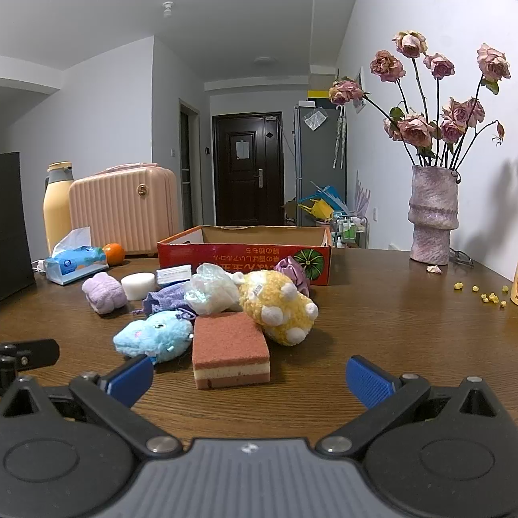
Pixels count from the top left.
Relative to the red-brown sponge, the red cardboard box seen at (240,249) in camera depth is farther.
the depth move for the red cardboard box seen at (240,249) to reach the yellow plush, relative to the camera, is closer
The red cardboard box seen at (240,249) is the target; the vertical direction the red-brown sponge needs to travel in the image is up.
